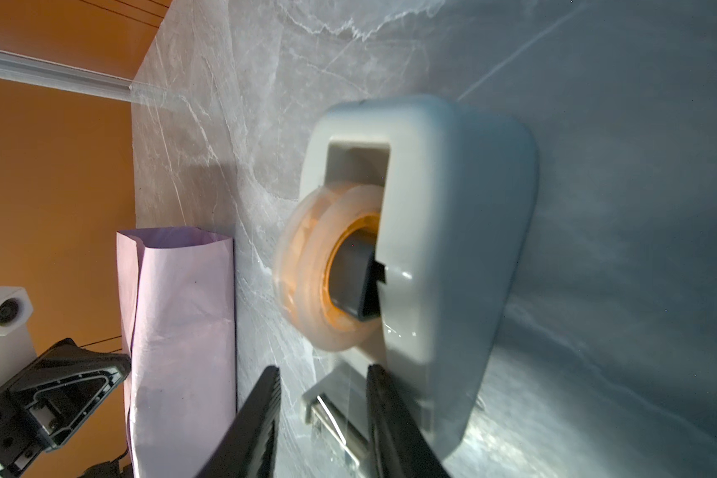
[INFO] the tape roll located at column 322, row 280 camera depth: 7.4 cm
[INFO] planar end effector move to the tape roll located at column 322, row 280: 0.1 cm to the right, 4.0 cm up
